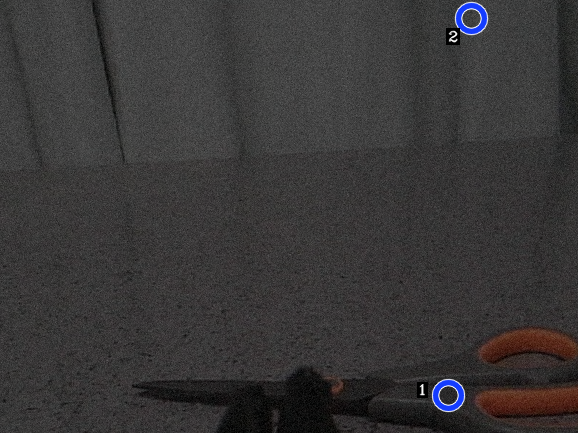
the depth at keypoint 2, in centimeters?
62.4 centimetres
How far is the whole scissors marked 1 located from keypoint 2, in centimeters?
43.7 centimetres
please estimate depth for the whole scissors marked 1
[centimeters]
27.0 centimetres
